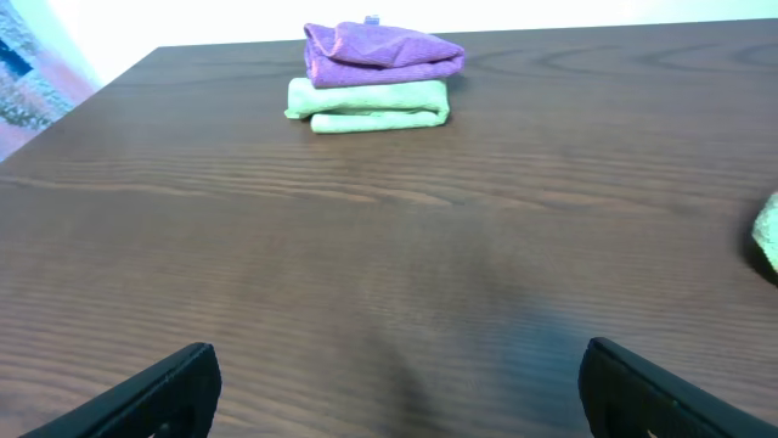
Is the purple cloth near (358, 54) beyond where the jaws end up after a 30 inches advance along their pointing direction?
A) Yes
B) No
B
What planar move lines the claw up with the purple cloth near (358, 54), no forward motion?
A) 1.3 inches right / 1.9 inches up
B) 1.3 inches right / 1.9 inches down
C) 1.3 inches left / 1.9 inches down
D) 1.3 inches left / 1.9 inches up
D
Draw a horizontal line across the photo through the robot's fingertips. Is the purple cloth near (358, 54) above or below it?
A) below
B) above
B
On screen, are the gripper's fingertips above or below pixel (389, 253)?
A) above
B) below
B
